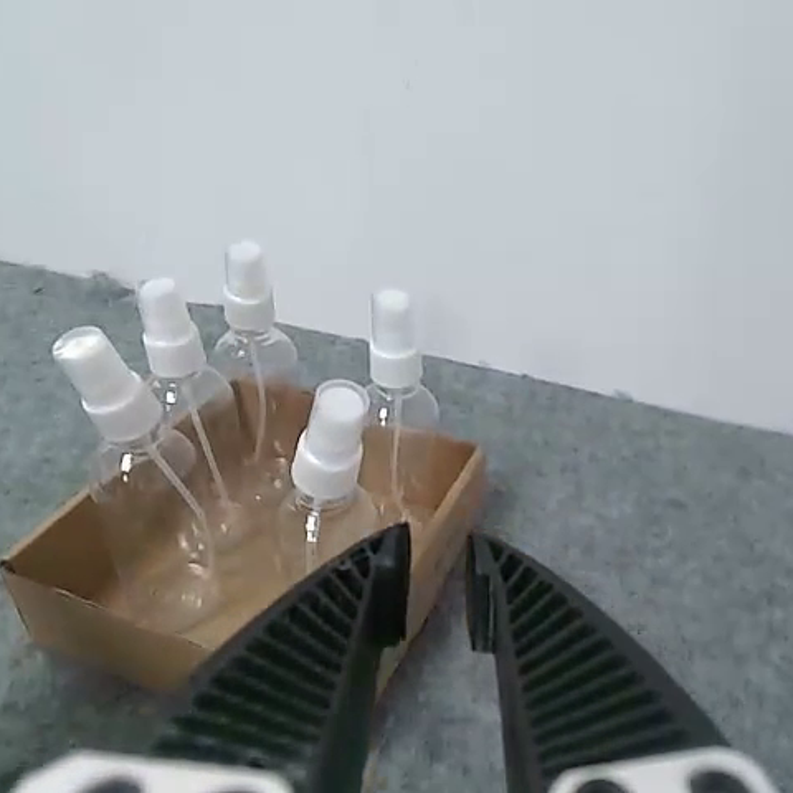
End to end, the white cap at pixel 124,412 spans about 44 millimetres.
Seen from the camera, of the bottle at pixel 136,521 and the white cap at pixel 124,412 the further one is the bottle.
The actual distance between the white cap at pixel 124,412 and the cardboard box at pixel 58,557 is close to 104 millimetres.
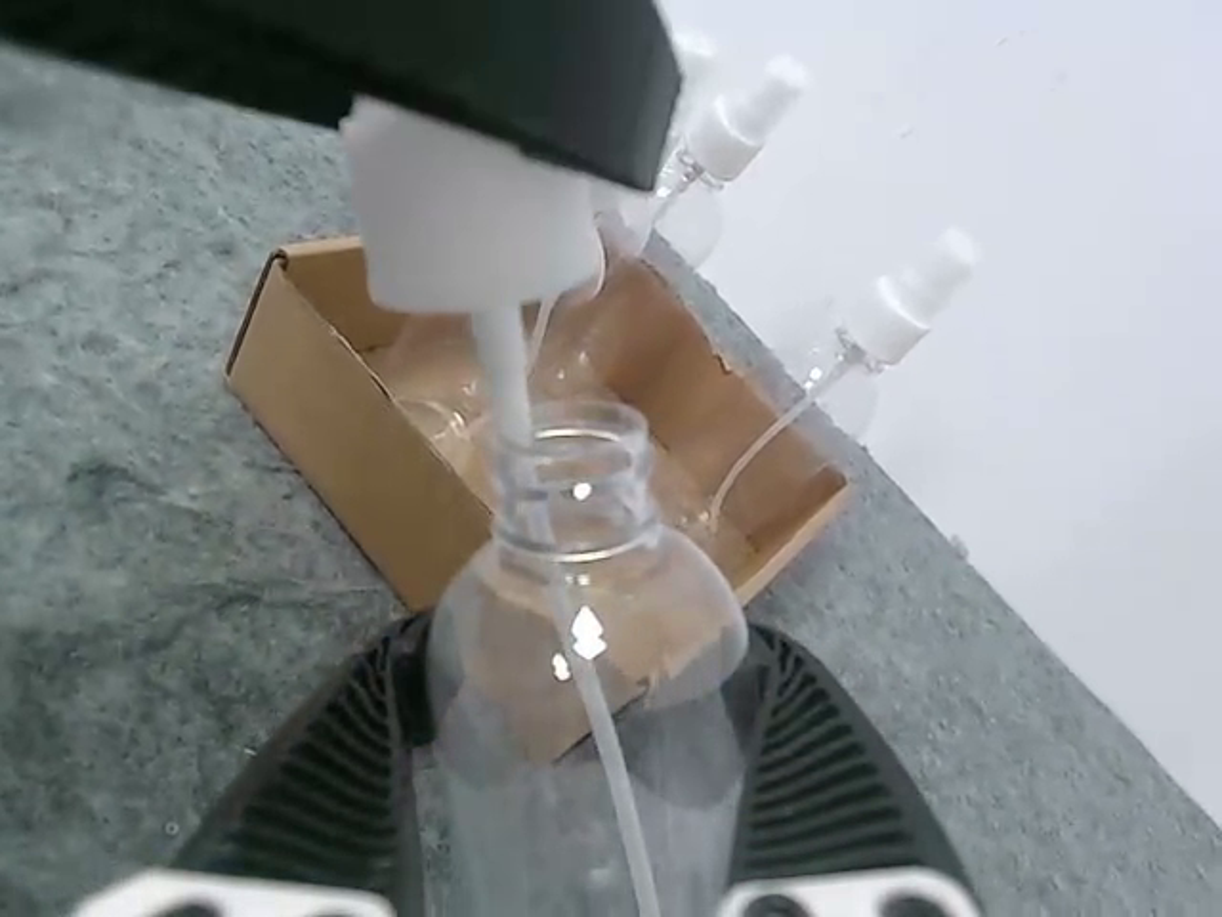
Seen from the camera, of the white cap at pixel 888,323 and the grey felt at pixel 184,587 the further one is the white cap.
The actual distance between the box at pixel 417,514 and the grey felt at pixel 184,587 is close to 59 millimetres.
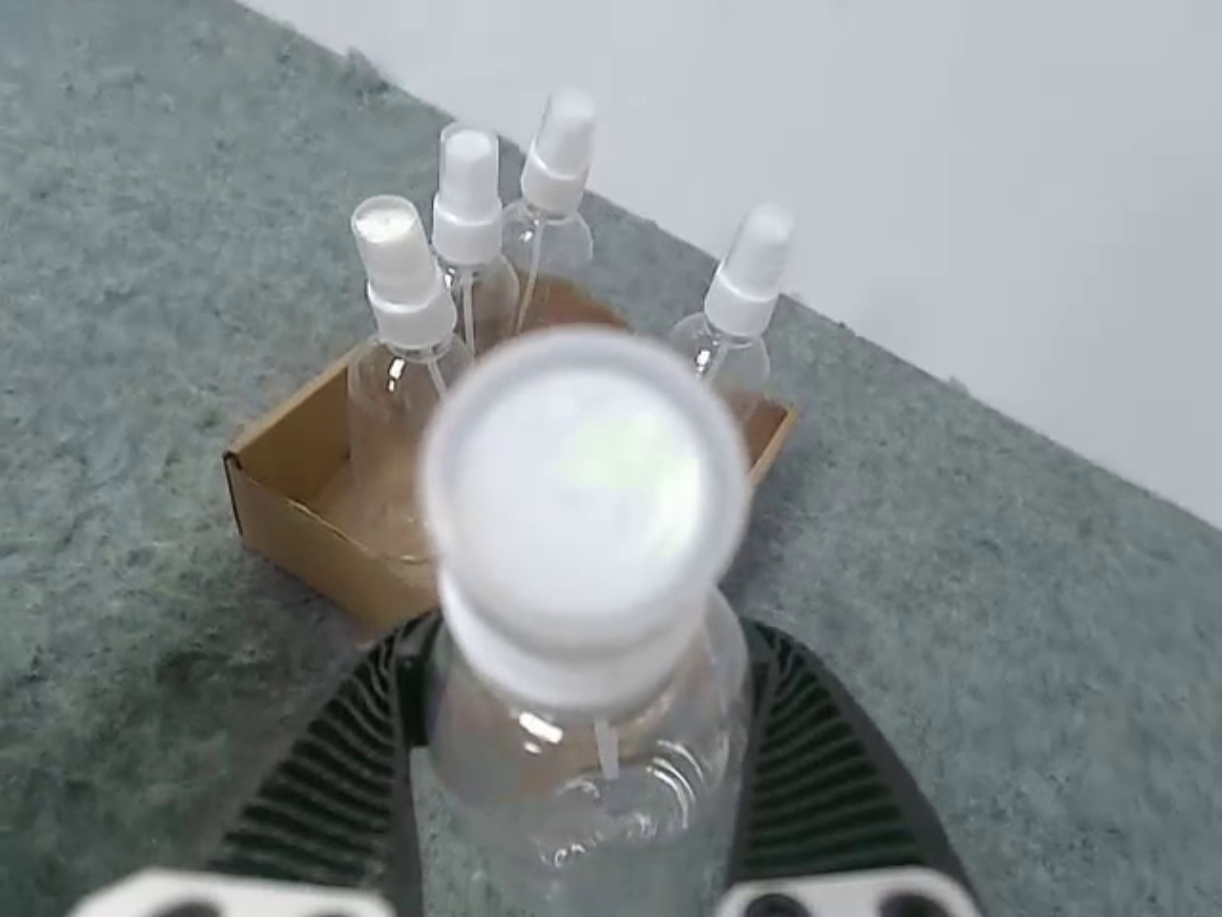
Seen from the camera, of the bottle at pixel 583,478 and the cardboard box at pixel 287,467 the further one is the cardboard box.
The actual distance between the cardboard box at pixel 287,467 and the bottle at pixel 583,478 is close to 271 millimetres.
